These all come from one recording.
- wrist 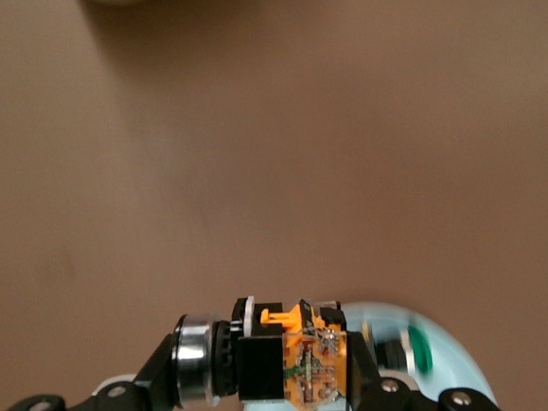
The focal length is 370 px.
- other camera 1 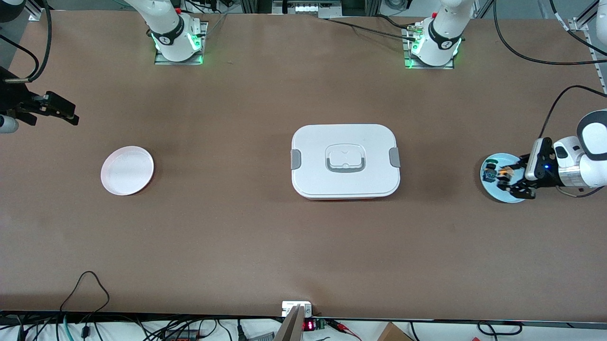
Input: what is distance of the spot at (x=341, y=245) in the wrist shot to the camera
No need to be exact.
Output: 30 cm
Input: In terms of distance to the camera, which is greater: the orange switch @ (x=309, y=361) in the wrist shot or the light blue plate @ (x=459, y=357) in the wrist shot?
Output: the light blue plate
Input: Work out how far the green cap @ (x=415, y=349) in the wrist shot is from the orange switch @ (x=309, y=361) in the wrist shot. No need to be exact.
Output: 16 cm
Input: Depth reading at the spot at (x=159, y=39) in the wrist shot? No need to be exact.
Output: 37 cm
